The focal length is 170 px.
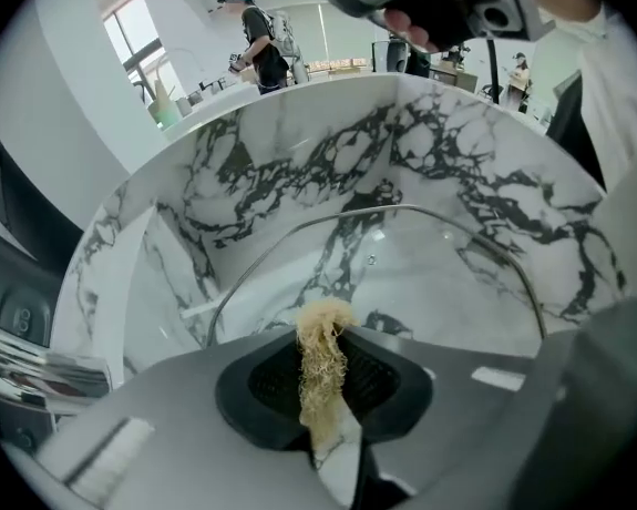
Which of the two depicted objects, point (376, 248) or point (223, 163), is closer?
point (223, 163)

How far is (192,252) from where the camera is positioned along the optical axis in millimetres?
192

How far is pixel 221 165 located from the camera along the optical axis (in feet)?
0.522

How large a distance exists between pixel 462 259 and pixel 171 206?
38.0 cm

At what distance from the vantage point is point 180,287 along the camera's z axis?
5.95 inches

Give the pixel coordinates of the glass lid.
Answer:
(414, 285)

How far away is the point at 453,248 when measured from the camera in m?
0.183

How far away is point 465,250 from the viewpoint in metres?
0.164

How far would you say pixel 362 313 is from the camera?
0.178m

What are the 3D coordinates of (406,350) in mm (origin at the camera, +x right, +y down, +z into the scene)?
(38, 42, 63)

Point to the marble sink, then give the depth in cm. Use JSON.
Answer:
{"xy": [305, 163], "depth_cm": 19.7}

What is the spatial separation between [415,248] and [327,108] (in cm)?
20.0

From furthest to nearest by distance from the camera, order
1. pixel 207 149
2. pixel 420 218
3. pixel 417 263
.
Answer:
pixel 420 218, pixel 417 263, pixel 207 149

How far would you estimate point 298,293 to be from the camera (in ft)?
0.669

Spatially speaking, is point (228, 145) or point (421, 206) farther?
point (421, 206)

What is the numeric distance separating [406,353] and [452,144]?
0.191 meters

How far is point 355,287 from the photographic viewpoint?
19.3 centimetres

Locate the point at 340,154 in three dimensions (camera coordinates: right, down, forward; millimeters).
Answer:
(30, -135, 201)

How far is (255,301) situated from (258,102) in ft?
0.748
